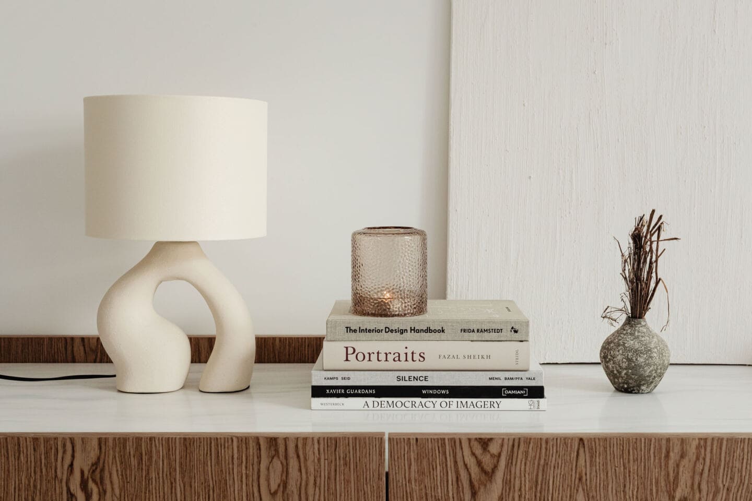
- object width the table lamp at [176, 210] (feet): 0.7
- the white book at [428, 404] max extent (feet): 0.9
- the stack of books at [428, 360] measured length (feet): 0.8
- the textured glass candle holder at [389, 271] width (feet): 0.3
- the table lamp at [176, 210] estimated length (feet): 1.1
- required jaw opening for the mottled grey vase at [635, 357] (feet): 0.3
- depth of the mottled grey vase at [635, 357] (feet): 4.2
